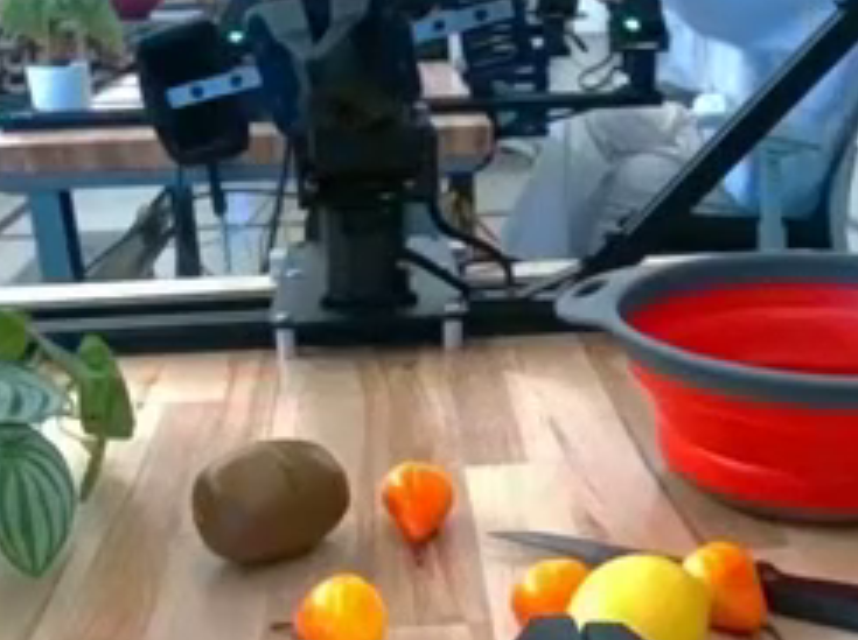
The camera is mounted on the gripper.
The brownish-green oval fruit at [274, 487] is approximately 0.07 metres in width.
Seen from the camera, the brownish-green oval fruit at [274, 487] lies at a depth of 0.49 metres.
